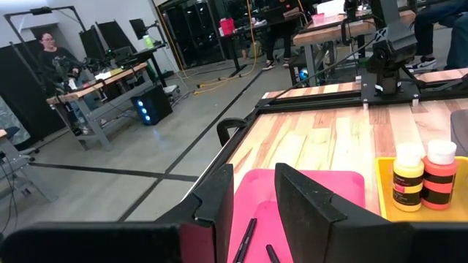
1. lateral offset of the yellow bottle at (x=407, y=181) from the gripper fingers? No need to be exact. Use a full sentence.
Relative to the jaws, the side-to-side position of the yellow bottle at (x=407, y=181) is 22 centimeters right.
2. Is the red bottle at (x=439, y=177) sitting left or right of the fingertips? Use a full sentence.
The red bottle at (x=439, y=177) is positioned to the gripper's right.
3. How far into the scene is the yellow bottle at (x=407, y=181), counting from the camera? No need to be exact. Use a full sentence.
In camera coordinates, the yellow bottle at (x=407, y=181) has a depth of 31 centimeters.
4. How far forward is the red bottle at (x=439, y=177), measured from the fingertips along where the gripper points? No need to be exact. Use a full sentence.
In the pointing direction, the distance still to close between the jaws and the red bottle at (x=439, y=177) is 17 centimeters.
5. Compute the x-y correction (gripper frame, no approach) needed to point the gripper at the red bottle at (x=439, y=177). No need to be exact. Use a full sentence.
It's 25 centimeters right and 10 centimeters down in the gripper's frame.
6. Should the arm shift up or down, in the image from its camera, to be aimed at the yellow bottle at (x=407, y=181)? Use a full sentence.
For the jaws to point directly at the yellow bottle at (x=407, y=181), the camera frame direction is down.
